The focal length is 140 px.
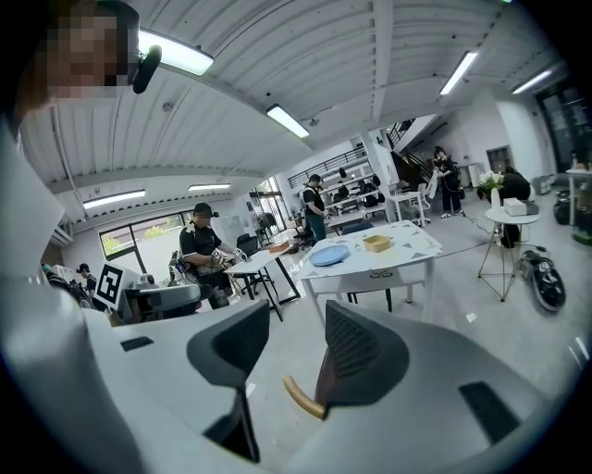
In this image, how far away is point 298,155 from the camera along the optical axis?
3.893 m

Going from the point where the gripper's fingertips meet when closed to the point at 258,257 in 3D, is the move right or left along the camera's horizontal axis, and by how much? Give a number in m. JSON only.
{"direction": "left", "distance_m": 0.479}

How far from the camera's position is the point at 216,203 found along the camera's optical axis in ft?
14.537

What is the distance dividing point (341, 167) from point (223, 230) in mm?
4144

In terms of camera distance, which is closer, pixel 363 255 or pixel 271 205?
pixel 363 255

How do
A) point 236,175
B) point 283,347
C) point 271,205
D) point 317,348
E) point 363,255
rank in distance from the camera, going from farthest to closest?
point 271,205, point 236,175, point 283,347, point 317,348, point 363,255

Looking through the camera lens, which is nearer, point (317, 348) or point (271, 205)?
point (317, 348)

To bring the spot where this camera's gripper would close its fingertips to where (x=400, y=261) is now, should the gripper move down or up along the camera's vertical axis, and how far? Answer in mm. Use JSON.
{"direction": "down", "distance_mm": 58}

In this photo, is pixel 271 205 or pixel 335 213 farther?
pixel 271 205

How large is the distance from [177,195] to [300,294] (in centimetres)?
436.7

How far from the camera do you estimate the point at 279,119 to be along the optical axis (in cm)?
169.5

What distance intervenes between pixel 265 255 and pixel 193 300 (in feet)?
5.190

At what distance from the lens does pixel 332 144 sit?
3.431m

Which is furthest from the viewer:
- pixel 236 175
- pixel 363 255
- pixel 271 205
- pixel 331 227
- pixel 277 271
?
pixel 271 205

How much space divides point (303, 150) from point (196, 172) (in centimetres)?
295.9

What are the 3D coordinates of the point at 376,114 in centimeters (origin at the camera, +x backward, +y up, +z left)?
(-240.1, 284.2, -187.1)

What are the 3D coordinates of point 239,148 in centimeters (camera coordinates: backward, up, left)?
(-260.9, 186.7, 123.7)

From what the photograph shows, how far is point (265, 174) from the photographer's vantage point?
4.414 meters

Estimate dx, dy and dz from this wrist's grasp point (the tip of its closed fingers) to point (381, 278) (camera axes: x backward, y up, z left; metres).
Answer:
(-0.649, -0.211, -0.526)

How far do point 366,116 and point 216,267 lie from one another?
439.9 centimetres

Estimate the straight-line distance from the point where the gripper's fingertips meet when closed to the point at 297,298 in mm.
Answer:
1928

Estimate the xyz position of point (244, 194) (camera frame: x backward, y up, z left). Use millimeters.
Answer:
(-4794, 1460, 1882)

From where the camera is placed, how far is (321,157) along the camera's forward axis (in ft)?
16.838

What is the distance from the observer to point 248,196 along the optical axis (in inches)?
191.21

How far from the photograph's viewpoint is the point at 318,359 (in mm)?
877

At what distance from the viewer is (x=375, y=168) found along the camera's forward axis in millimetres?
3094

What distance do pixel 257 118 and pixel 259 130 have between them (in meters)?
0.383
